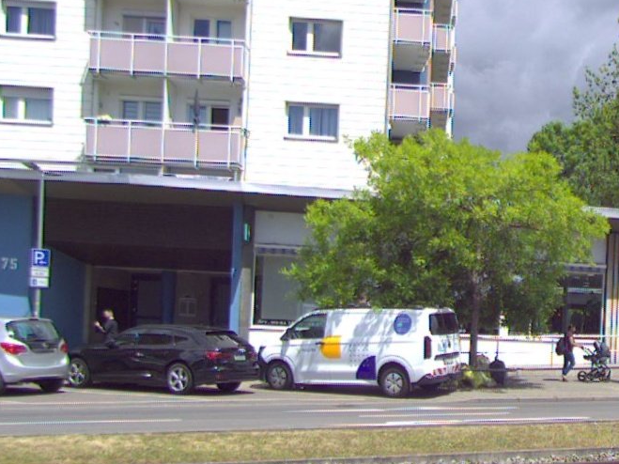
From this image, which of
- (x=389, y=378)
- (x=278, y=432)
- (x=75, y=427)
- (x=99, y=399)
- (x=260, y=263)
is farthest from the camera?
(x=260, y=263)

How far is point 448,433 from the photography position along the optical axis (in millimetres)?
11625

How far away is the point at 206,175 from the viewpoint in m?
27.7

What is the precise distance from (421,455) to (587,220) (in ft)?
46.6

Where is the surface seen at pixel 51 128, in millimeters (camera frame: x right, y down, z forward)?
(-8309, -3188, 33325)

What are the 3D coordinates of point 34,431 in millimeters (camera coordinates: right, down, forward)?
(-3220, 2316, 11650)

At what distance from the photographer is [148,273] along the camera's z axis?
118 ft

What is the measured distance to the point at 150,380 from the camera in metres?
23.1

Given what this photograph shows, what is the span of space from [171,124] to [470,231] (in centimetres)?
1289

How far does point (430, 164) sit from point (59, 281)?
15.9m

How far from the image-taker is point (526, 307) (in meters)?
22.8

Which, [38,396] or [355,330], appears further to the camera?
[355,330]

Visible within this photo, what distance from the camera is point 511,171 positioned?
65.9ft

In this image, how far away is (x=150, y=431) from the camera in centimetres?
1163

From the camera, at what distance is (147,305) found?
36.1 m

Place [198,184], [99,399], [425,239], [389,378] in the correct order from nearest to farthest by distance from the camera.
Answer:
[99,399] → [389,378] → [425,239] → [198,184]

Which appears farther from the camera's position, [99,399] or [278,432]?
[99,399]

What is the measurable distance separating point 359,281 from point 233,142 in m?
8.49

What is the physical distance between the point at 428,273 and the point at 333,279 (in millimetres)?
2340

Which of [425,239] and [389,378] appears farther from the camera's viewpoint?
[425,239]

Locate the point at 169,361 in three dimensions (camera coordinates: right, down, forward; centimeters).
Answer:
(-297, 274, 2094)

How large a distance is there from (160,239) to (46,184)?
341 centimetres

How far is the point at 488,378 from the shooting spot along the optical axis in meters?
22.7
